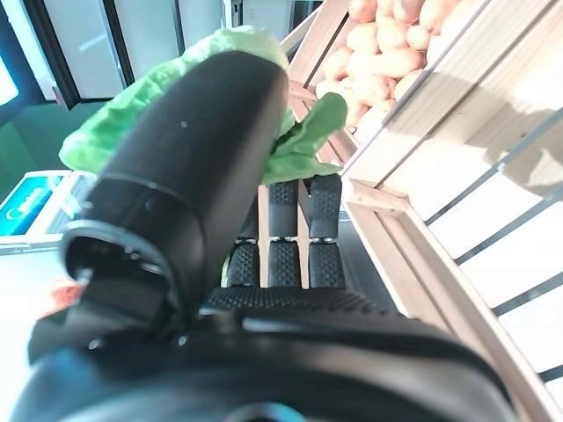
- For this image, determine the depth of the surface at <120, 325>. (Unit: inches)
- It's roughly 1.9 in from the lens.
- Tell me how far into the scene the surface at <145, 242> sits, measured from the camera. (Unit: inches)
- Depth: 1.8 in.
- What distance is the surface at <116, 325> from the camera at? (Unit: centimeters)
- Approximately 4.9 cm.
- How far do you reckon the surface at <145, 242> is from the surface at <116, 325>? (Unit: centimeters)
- Roughly 1.7 cm in a straight line.
